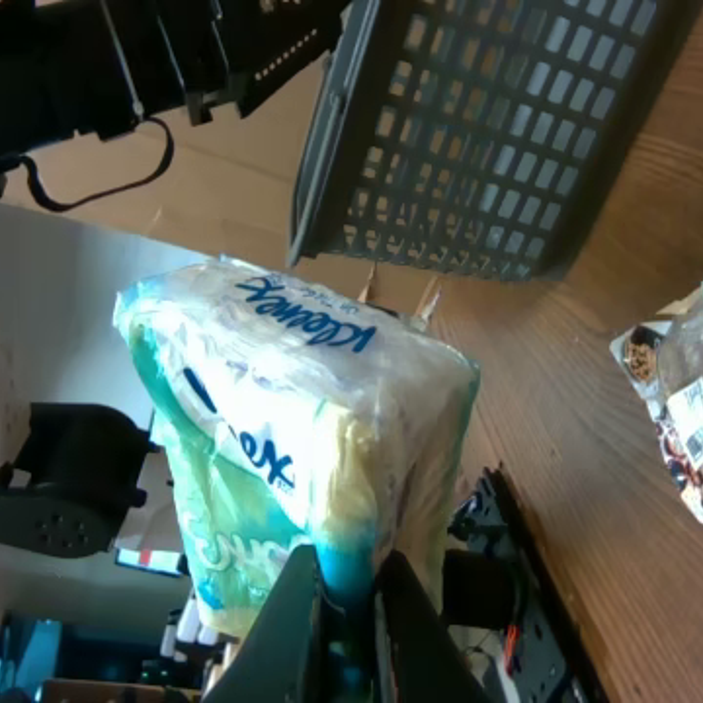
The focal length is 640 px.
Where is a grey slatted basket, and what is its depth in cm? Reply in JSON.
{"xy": [481, 110], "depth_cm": 54.3}
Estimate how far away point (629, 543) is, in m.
0.47
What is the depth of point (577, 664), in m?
0.47
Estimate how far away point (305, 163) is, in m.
0.74
